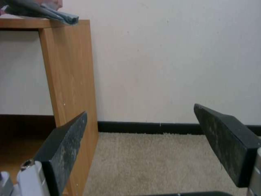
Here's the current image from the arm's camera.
Does the point at (157, 40) lie farther from the camera than the point at (240, 157)? True or false? True
The point at (39, 47) is it farther from camera than the point at (246, 105)? True or false? False
What's the depth to the point at (252, 20) in cm? A rough figure will do. Tell me briefly. The point at (252, 20) sits about 61 cm away.
What is the direct line distance between the bag @ (54, 15) and the point at (39, 47) in cm? A rough figure will do. Tell me briefly. Just about 6 cm.
What depth does the camera see the bag @ (54, 15) at in cm? A rough figure will do. Tell me briefly. It's roughly 29 cm from the lens.
If you measured from the camera, would the point at (235, 102) or the point at (60, 58) be closer? Tell me briefly. The point at (60, 58), I think.
Roughly how far is the point at (157, 40) from the point at (252, 20) in the actual scene in cm? A rough figure will do. Tell me briefly. It comes to 44 cm.
